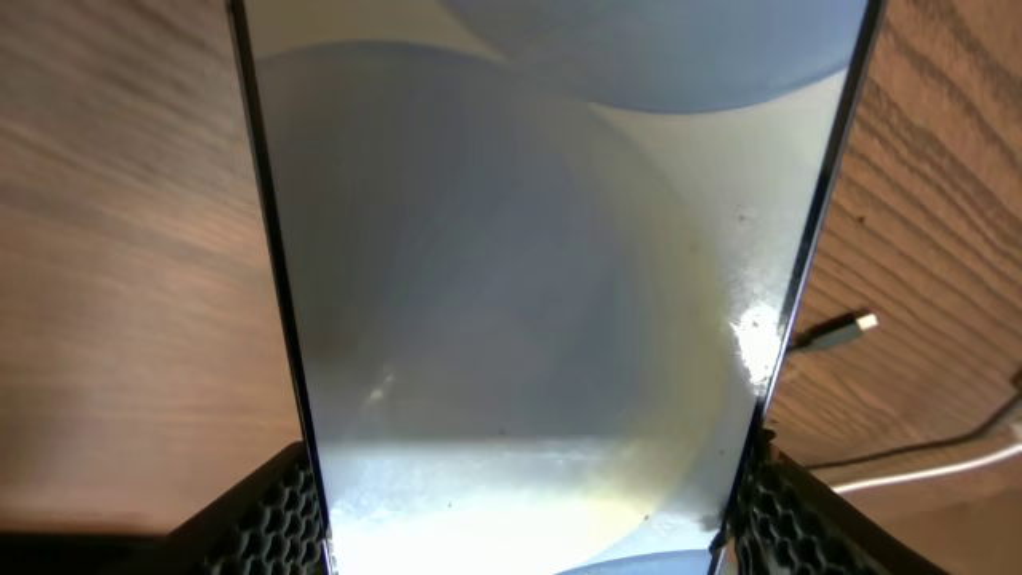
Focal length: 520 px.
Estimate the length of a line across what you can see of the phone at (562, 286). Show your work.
Actual size ~ 7.3 cm
Edge pixels: (277, 286), (800, 286)
Size in the image = 800 - 277 = 523 px
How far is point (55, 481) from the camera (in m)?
0.255
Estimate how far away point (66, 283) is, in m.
0.147
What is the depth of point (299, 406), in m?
0.080
